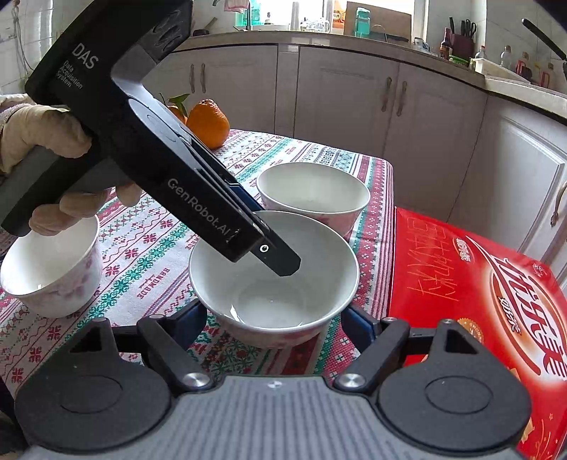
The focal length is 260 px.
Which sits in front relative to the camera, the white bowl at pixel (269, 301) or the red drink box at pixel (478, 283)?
white bowl
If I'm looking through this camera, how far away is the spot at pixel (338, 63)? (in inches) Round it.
32
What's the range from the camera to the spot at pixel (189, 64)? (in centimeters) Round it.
96
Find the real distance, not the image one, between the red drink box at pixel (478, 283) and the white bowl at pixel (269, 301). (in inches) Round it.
10
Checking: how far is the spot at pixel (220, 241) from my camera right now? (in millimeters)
110
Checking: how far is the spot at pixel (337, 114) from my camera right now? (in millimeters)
938
